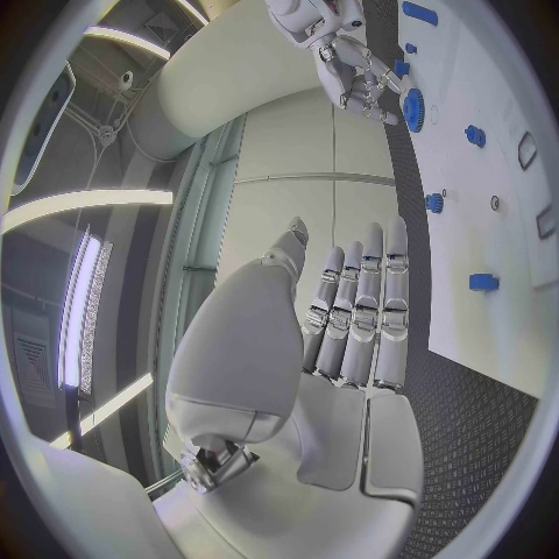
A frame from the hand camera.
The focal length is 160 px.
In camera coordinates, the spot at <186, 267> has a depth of 172.4cm.
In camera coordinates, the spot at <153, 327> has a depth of 137.8cm.
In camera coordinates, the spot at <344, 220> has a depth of 91.9cm.
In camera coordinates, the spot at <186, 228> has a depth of 165.9cm.
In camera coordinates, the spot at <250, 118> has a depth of 125.2cm.
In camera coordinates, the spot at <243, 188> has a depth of 118.8cm.
